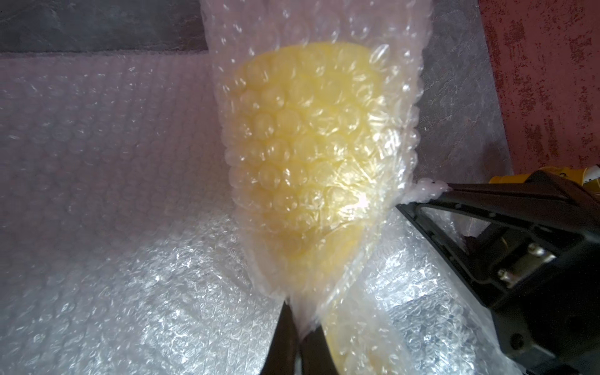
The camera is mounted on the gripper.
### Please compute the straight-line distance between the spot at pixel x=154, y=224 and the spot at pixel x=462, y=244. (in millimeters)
Roughly 227 mm.

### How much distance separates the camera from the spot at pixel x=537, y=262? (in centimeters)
10.6 cm from the camera.

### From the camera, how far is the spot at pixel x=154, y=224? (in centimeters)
Roughly 16.9 cm.

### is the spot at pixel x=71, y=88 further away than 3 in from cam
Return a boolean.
True

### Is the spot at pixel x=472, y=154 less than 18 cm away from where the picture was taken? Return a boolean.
False

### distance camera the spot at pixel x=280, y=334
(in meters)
Maybe 0.070 m.

